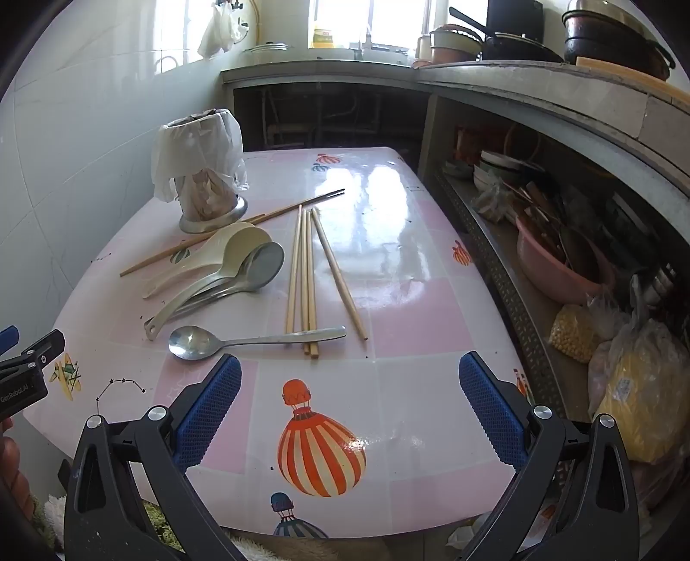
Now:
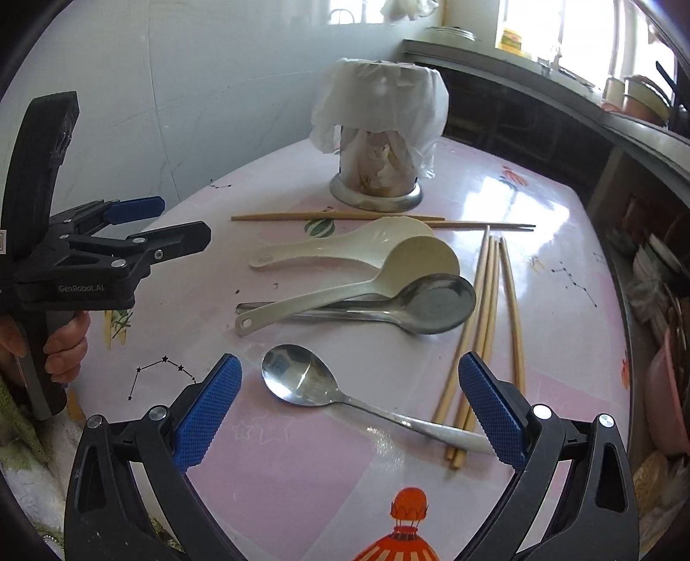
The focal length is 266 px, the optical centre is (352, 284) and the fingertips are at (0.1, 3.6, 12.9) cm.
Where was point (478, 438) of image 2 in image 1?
[323, 331]
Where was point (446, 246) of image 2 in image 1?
[259, 229]
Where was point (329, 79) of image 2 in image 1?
[156, 146]
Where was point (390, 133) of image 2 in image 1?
[206, 170]
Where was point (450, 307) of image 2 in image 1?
[269, 263]
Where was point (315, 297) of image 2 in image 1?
[185, 293]
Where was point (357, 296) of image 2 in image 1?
[211, 283]
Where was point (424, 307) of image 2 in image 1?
[254, 271]
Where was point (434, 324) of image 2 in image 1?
[263, 278]
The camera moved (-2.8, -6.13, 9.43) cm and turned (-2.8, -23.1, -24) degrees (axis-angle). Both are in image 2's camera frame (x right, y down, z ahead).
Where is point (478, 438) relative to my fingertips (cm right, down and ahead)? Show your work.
Same point in image 1: (323, 331)
Lens distortion: too large to triangulate
Depth ~ 13.2 cm
Right of the camera ~ 7.9 cm
Down from the camera ~ 9.6 cm
Offset = (right, down, depth) - fingertips = (7.9, 9.6, 13.2) - (0.1, 3.6, 12.9) = (7.8, 6.0, 0.3) cm
Between the fingers? no
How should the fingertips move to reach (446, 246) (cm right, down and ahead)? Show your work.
Same point in image 1: (259, 229)
Lens distortion: too large to triangulate
Depth ~ 19.9 cm
Right of the camera ~ 7.5 cm
Down from the camera ~ -3.0 cm
Offset = (right, down, depth) - fingertips = (7.5, -3.0, 19.9) - (0.1, 3.6, 12.9) = (7.4, -6.6, 7.0) cm
Between the fingers? no
